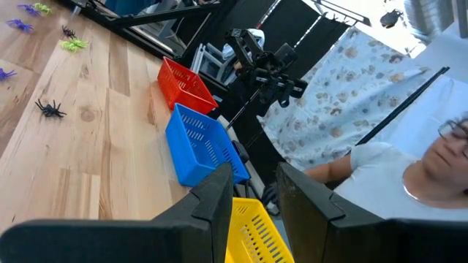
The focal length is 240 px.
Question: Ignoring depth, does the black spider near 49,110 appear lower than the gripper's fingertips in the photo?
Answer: No.

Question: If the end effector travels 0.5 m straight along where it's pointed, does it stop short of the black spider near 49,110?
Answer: no

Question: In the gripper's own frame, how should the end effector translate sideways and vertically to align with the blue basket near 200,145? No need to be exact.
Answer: Go 0.08 m to the left and 0.13 m down.

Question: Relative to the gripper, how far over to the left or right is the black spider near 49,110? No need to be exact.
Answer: Probably 0.25 m to the left.

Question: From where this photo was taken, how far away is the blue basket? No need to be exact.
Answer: About 0.48 m.

